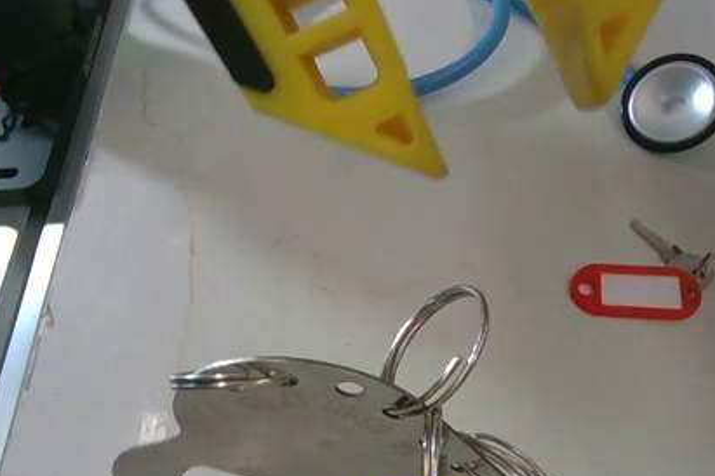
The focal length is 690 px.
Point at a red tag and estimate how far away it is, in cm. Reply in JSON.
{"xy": [588, 277], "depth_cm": 26.6}
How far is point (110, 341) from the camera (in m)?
0.253
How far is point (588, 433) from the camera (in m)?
0.233
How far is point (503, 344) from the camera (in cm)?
25.2
